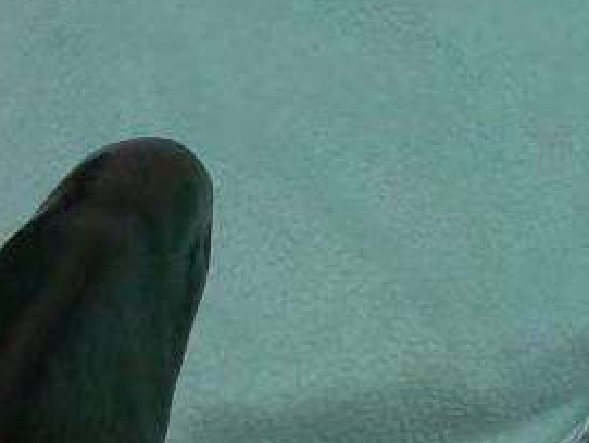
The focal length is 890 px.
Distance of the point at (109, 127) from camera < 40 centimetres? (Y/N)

Y

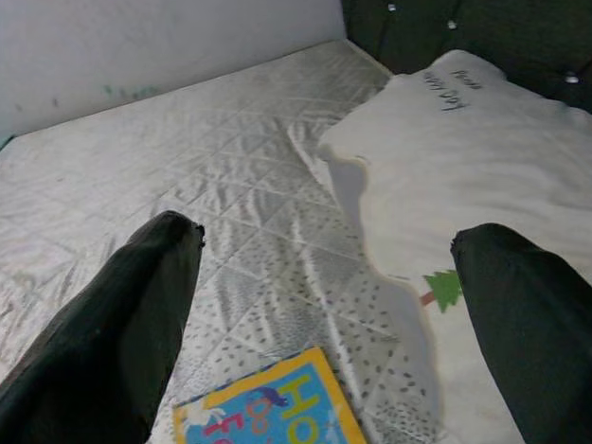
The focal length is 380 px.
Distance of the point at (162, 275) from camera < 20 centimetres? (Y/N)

Y

